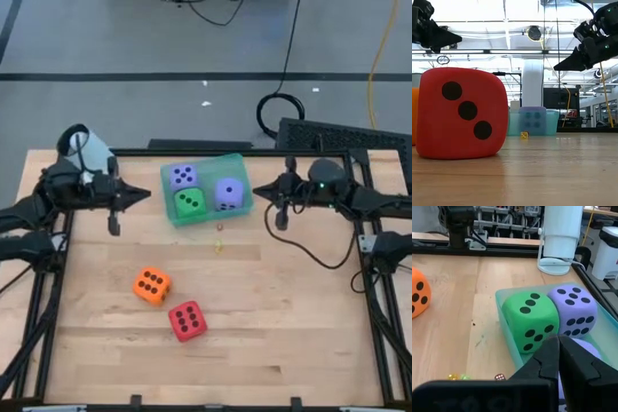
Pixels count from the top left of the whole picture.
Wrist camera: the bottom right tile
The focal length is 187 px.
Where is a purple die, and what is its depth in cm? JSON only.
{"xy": [575, 309], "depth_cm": 31.2}
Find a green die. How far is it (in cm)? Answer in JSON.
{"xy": [528, 322], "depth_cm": 28.0}
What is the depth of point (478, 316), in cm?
38.4
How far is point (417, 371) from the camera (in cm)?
27.5
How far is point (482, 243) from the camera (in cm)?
62.1
